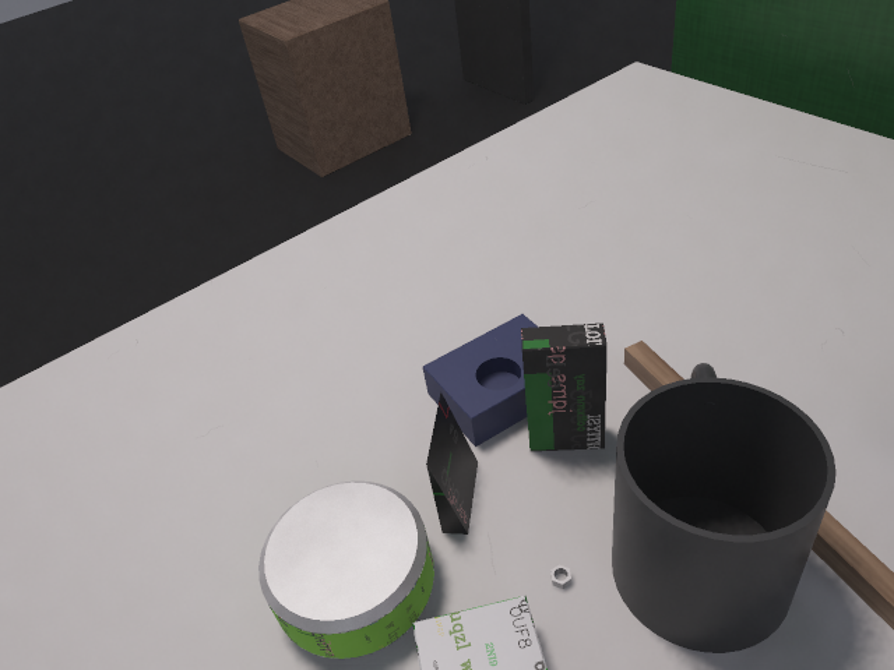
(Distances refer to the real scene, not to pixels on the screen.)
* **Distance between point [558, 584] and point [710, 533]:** 0.111 meters
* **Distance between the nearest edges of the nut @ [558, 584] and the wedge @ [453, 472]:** 0.050 meters
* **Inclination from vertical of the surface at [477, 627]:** 90 degrees
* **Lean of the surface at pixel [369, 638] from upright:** 0 degrees
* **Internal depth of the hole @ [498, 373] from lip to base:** 0.013 meters
